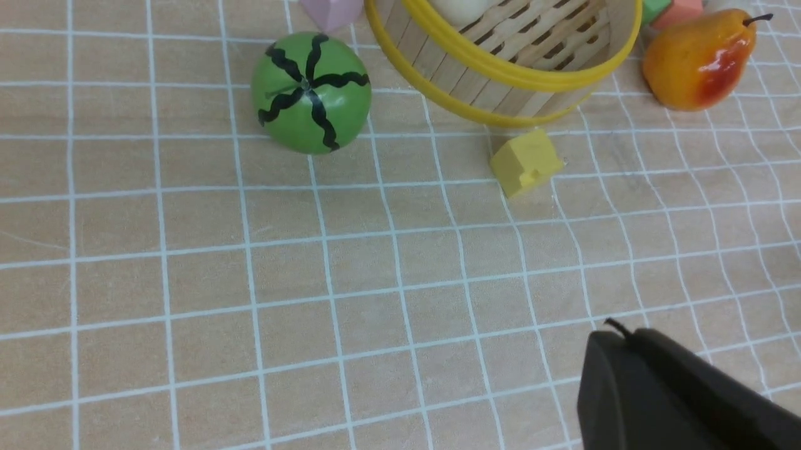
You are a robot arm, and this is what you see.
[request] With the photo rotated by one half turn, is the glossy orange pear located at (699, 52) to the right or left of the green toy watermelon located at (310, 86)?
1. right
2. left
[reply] 2
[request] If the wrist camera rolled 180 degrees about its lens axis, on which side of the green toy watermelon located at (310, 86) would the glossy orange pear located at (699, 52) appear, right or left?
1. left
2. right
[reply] 1
